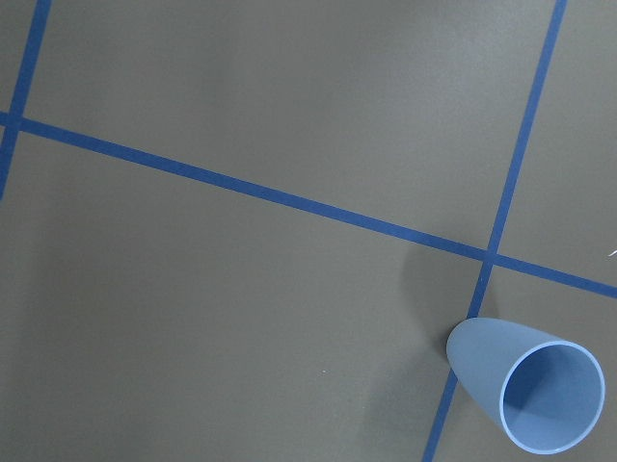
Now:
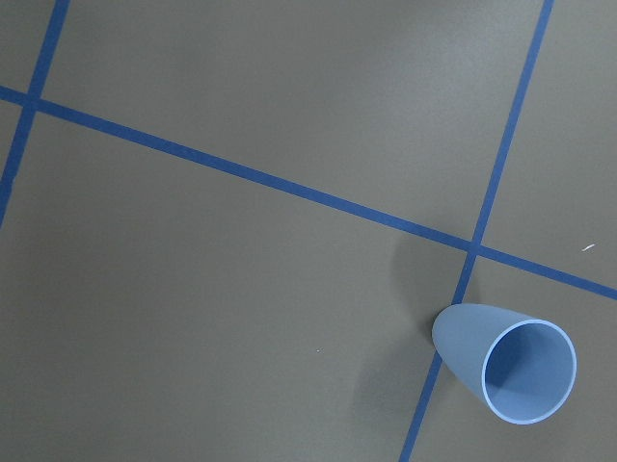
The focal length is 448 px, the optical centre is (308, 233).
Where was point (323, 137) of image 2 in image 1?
[322, 144]
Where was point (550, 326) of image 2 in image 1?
[577, 348]
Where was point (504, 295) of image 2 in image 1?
[524, 306]
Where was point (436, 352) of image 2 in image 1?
[451, 370]
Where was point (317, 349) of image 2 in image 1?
[324, 370]
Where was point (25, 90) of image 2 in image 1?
[7, 110]
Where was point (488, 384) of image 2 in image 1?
[507, 408]
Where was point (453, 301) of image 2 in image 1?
[468, 315]
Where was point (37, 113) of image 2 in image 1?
[20, 132]
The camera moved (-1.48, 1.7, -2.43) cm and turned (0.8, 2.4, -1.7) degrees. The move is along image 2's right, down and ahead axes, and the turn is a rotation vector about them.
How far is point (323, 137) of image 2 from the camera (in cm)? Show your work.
In image 1: (322, 144)
Lens distortion: small
With the camera's turn undone = (322, 144) rotated by (-0.8, -2.4, 1.7) degrees = (306, 151)
Disparity in x = 306 - 323 = -17 px
Pixels from centre = 306 - 308 = -2 px
Depth = (focal length * move right - pixels from centre * move ahead) / disparity = (448 * (-1.48) - (-2) * (-2.43)) / (-17) = (-663.04 - 4.86) / (-17) = -667.9 / (-17) = 39.3 cm
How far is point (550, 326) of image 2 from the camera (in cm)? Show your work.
In image 1: (577, 348)
Lens distortion: small
With the camera's turn undone = (577, 348) rotated by (-0.8, -2.4, 1.7) degrees = (550, 359)
Disparity in y = 359 - 326 = 33 px
Pixels from centre = 359 - 233 = 126 px
Depth = (focal length * move down - pixels from centre * move ahead) / disparity = (448 * 1.7 - 126 * (-2.43)) / 33 = (761.6 - (-306.18)) / 33 = 1067.78 / 33 = 32.4 cm
